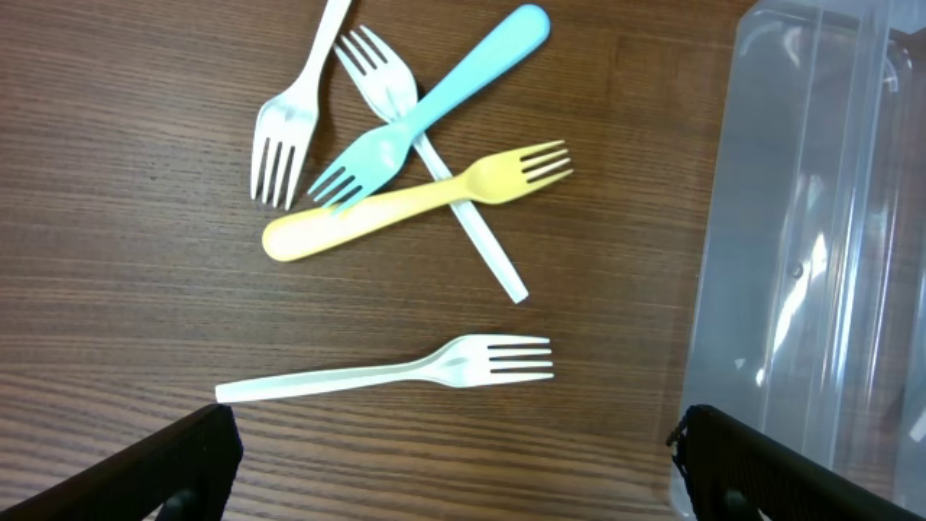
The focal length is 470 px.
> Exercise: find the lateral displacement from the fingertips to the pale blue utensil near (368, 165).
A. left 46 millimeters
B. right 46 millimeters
A.
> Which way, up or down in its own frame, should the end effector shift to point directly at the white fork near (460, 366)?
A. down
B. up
A.
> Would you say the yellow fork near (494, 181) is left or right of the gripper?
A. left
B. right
B.
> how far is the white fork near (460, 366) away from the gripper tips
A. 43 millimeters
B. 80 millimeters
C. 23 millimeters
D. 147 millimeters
D.
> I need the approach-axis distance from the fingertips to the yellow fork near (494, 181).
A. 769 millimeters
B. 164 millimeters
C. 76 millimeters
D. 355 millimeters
B.
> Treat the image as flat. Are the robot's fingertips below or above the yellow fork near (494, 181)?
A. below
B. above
A.
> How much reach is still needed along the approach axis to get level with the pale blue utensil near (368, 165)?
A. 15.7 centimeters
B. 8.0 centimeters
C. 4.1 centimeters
A.
